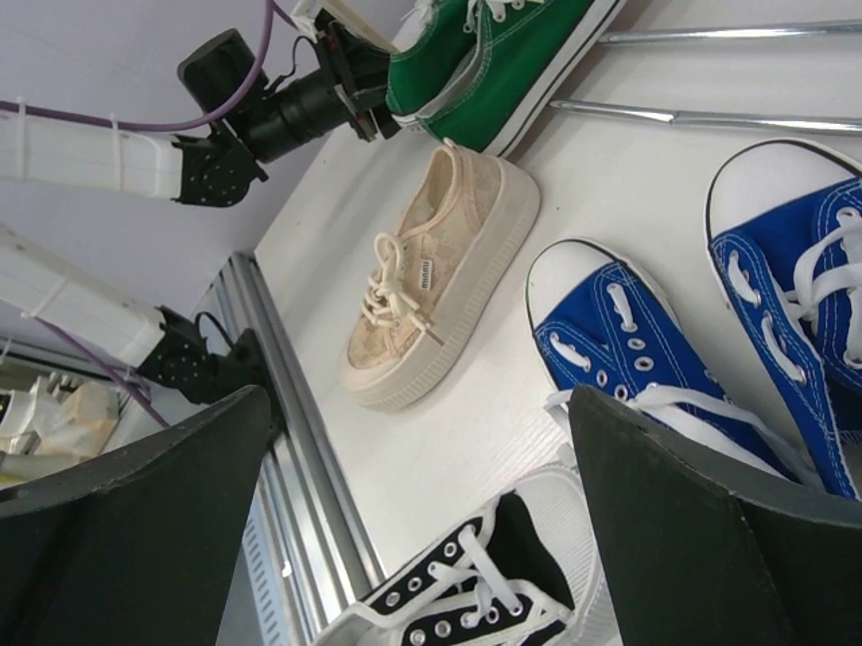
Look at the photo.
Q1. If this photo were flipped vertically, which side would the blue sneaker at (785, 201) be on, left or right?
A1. right

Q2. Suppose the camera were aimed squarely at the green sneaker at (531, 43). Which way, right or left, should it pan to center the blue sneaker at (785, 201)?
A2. right

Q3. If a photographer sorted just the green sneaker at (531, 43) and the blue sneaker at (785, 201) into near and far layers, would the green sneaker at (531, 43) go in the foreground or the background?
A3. the background

